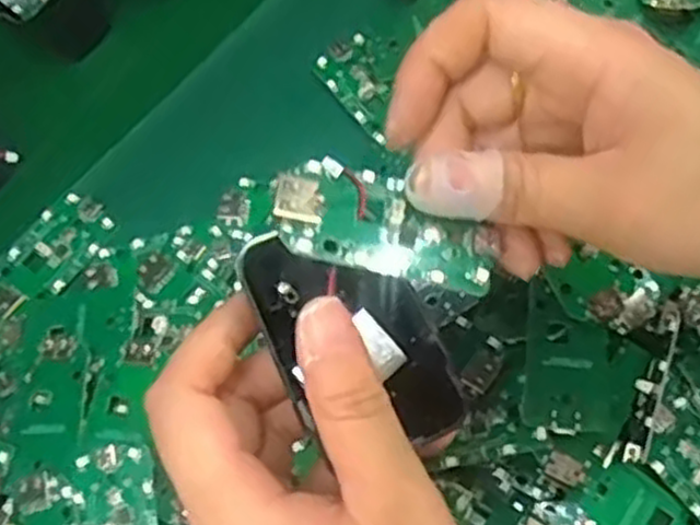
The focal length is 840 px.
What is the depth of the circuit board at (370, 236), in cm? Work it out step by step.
Edges: (273, 193), (493, 257)
True span ≈ 6.4 cm
Apparent span = √((493 − 273)² + (257 − 193)²) = 229 px
Depth = focal length × true span / apparent span = 840 × 6.4 / 229 = 23.5 cm
